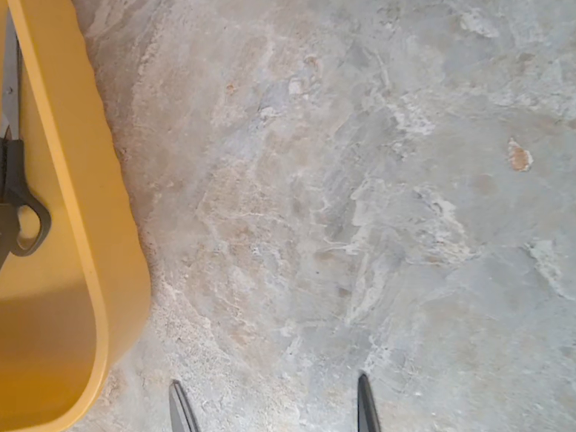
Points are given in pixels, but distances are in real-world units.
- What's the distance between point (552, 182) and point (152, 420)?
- 221 millimetres
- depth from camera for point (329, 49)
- 224 millimetres
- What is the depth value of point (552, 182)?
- 215 millimetres
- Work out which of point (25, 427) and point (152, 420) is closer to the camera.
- point (25, 427)
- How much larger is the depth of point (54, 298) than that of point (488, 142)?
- 54 millimetres
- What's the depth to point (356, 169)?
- 230 millimetres
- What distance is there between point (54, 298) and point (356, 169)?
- 180 millimetres
